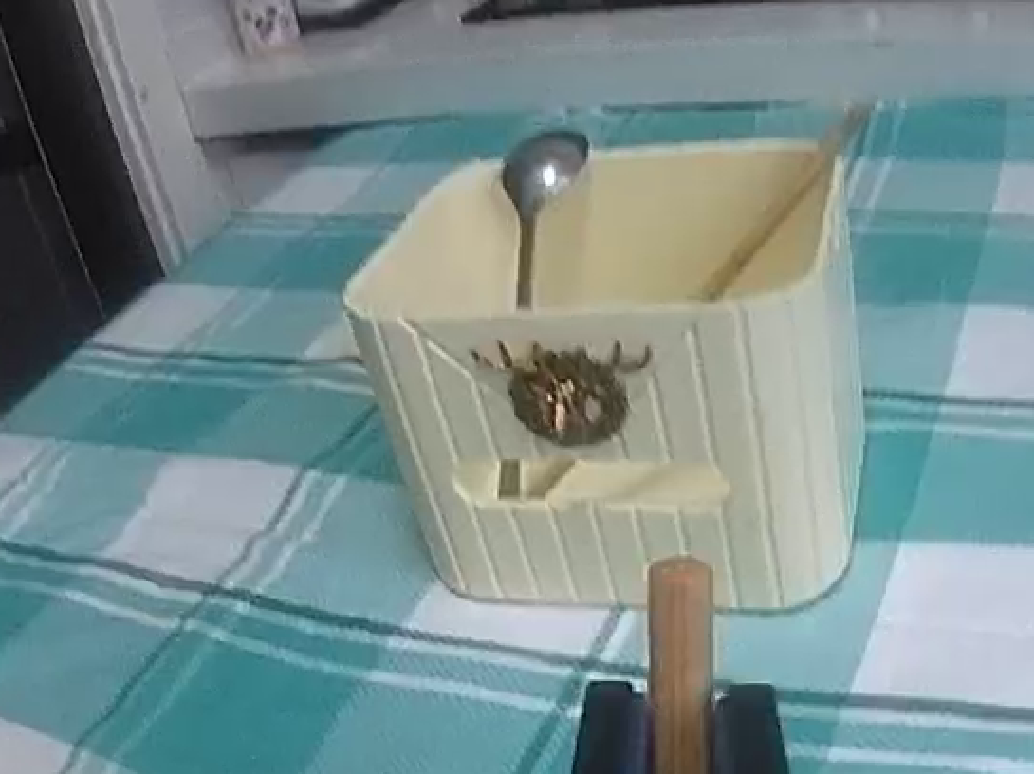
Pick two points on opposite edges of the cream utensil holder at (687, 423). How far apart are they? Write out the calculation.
Physical span ≈ 17.1 cm
Edge pixels: (590, 165), (620, 604)
Span in the image = √((620 - 590)² + (604 - 165)²) = 440 px
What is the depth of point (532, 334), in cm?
35.1
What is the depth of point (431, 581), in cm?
44.0
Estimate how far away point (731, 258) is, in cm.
44.9
